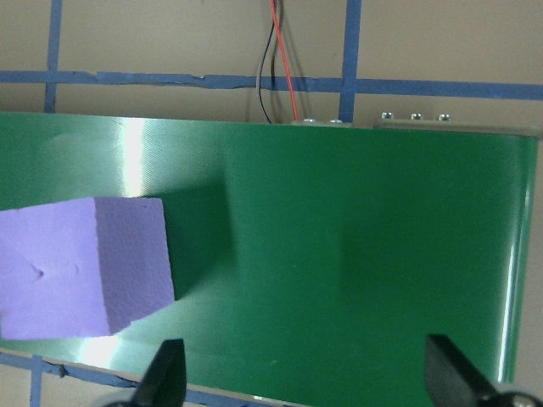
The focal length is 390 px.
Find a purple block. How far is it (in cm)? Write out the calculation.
Position in the image: (86, 271)
Opposite edges: (81, 199), (88, 336)
Size in pixels = √((88 − 81)² + (336 − 199)²) = 137 px
True size ≈ 6.3 cm
Distance = focal length × true size ÷ size in pixels = 390 × 6.3 ÷ 137 = 17.9 cm
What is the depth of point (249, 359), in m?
0.217
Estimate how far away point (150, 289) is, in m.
0.207
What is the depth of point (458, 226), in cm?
19.6
